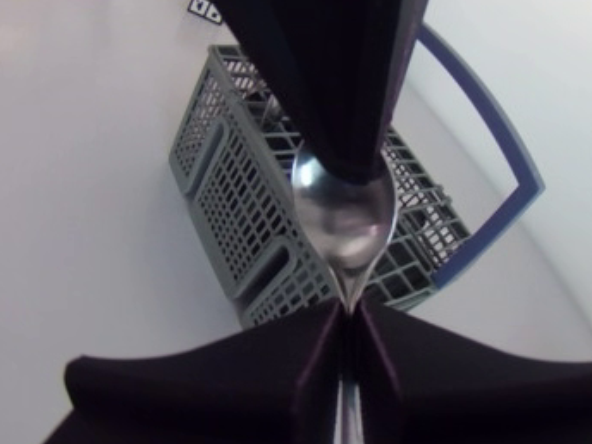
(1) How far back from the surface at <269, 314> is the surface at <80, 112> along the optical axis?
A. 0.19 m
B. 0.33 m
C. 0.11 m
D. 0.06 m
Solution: D
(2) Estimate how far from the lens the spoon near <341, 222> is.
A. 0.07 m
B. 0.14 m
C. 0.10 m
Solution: C
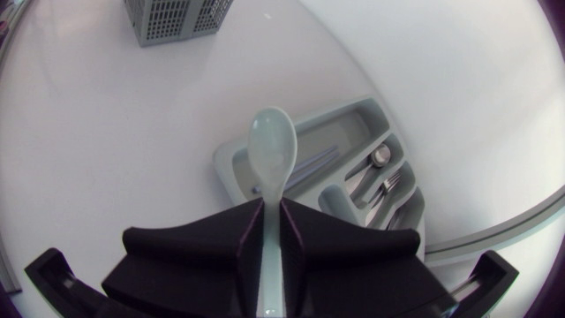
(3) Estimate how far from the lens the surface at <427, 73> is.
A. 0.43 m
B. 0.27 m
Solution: A
